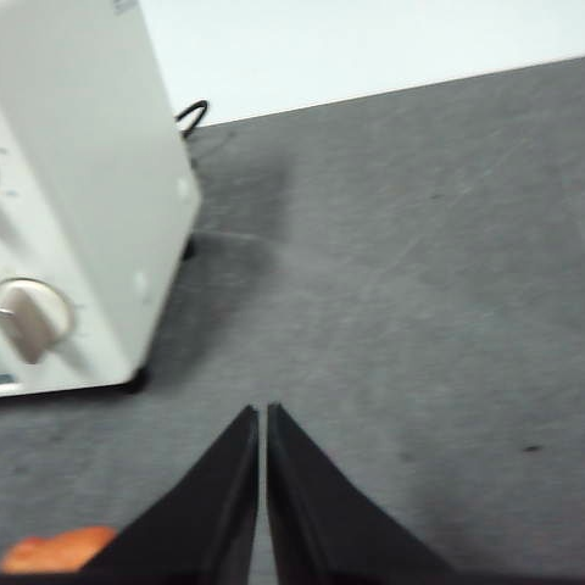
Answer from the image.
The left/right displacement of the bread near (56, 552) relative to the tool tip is 7.6 cm left.
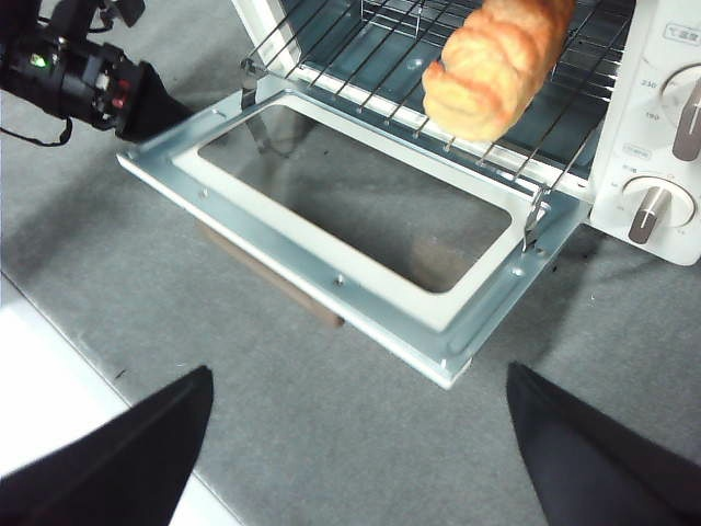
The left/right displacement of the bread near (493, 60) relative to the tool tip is 7.4 cm right.
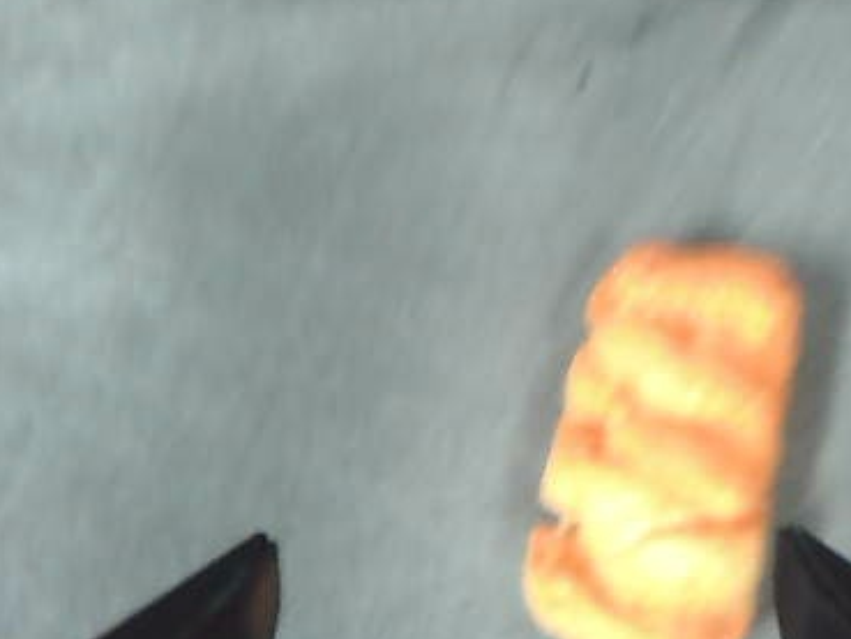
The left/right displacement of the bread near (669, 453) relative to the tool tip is 3.5 cm right.
